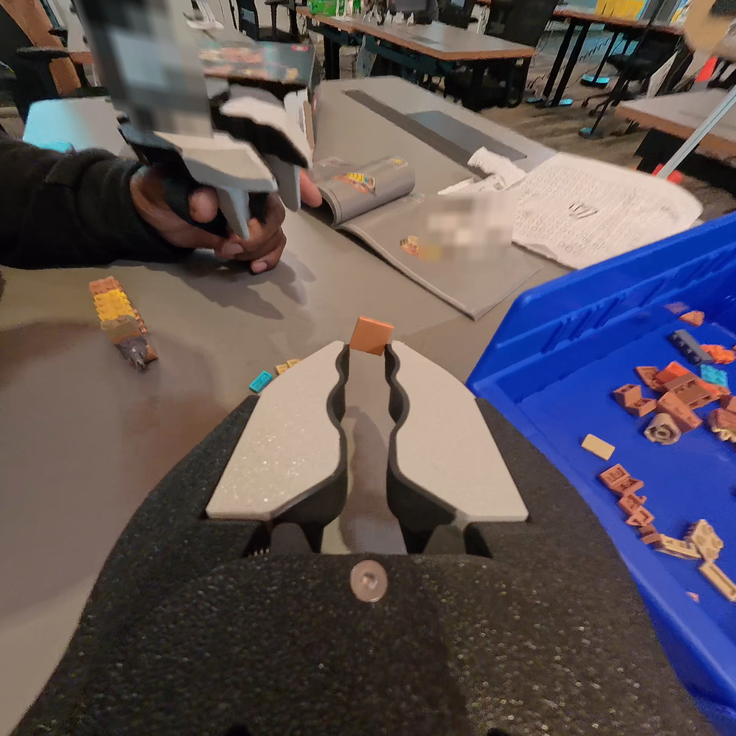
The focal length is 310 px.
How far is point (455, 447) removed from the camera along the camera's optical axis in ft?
0.257

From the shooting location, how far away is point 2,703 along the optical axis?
0.124 metres

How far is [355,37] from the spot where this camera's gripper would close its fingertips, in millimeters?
3738

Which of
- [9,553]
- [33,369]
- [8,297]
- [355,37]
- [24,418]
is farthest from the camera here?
[355,37]

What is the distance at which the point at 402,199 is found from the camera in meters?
0.378

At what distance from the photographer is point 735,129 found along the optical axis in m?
1.102

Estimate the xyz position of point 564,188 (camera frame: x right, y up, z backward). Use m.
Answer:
(0.236, 0.217, -0.372)

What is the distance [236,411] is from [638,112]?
182.3cm

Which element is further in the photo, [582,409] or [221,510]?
[582,409]

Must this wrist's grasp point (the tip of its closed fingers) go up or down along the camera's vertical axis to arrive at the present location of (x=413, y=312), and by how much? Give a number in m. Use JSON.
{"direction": "up", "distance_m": 0.039}

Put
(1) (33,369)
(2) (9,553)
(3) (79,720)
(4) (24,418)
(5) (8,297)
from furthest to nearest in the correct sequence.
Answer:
(5) (8,297), (1) (33,369), (4) (24,418), (2) (9,553), (3) (79,720)

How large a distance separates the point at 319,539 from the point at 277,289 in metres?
0.210

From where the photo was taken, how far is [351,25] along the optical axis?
2.358 metres

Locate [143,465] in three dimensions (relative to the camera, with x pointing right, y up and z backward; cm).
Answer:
(-13.4, -5.8, -18.4)

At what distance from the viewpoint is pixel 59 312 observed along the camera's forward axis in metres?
0.254

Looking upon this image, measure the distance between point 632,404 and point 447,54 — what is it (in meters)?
2.491

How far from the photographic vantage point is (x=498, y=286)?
0.297 m

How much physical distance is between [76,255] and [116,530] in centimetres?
25.8

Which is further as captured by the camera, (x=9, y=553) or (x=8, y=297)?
(x=8, y=297)

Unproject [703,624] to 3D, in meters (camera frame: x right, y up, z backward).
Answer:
(0.119, -0.091, -0.109)

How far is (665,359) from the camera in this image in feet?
0.816

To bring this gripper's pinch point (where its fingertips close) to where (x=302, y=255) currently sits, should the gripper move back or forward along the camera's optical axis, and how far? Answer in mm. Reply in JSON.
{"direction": "forward", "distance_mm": 172}

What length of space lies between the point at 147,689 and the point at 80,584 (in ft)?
0.551

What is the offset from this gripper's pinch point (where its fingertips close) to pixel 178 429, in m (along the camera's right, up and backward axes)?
(-0.121, -0.049, -0.054)

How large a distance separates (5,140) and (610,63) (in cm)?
505.9

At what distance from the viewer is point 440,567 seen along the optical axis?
0.168 ft

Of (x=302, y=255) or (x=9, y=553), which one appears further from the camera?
(x=302, y=255)
